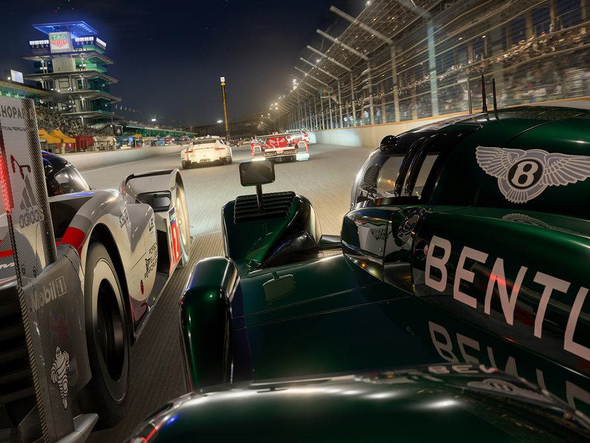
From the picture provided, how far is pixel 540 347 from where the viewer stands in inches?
42.5

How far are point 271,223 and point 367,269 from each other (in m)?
1.70

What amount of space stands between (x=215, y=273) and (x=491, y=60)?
1301 cm

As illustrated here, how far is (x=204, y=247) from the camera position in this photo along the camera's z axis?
20.2 ft

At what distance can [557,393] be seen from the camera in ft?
3.24

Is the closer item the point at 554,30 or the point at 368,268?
the point at 368,268

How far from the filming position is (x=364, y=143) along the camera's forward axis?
28.1 meters

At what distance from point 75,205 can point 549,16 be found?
32.8 feet

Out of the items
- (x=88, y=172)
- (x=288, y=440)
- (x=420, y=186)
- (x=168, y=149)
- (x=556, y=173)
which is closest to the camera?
(x=288, y=440)

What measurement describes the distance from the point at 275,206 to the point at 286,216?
0.54ft

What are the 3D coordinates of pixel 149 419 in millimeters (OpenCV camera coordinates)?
(-165, 226, 605)

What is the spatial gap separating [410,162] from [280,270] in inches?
27.3

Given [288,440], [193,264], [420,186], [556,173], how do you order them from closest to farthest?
1. [288,440]
2. [556,173]
3. [420,186]
4. [193,264]

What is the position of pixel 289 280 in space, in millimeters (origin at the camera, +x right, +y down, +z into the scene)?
(-20, 222, 1969)

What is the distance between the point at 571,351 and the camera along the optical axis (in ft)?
3.32

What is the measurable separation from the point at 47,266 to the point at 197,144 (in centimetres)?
2167

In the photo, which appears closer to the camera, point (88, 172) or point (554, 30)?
point (554, 30)

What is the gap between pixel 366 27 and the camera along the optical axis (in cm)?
2161

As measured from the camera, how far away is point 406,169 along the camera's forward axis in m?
2.07

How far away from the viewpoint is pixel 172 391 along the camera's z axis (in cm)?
273

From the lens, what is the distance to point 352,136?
3162 cm

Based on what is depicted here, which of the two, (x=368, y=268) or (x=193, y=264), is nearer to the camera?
(x=368, y=268)

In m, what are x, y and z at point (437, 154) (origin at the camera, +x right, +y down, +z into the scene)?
(0.51, -0.24, 1.83)
